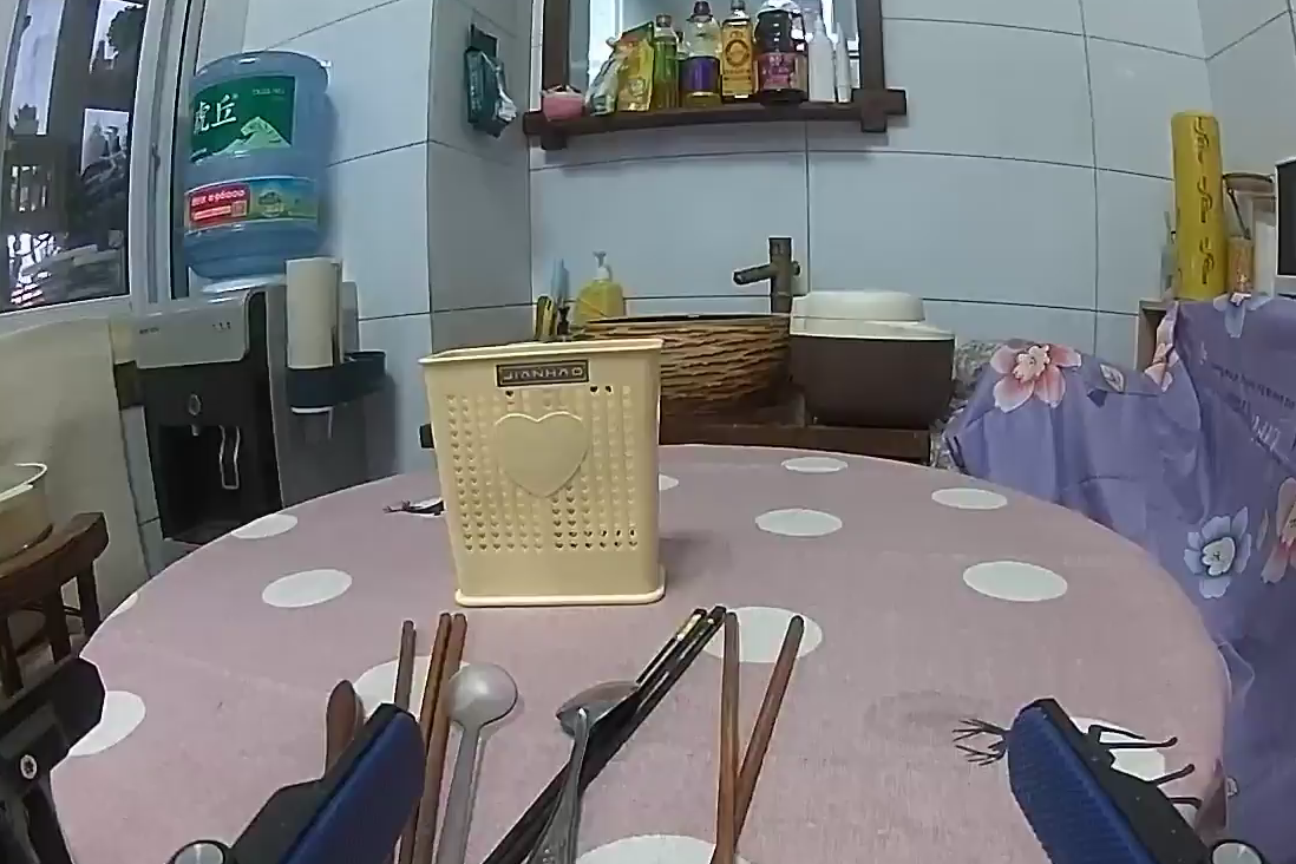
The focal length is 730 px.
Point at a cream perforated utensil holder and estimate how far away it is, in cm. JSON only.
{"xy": [545, 434], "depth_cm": 40.5}
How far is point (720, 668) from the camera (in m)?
0.359
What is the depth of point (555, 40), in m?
1.305
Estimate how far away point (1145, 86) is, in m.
1.122
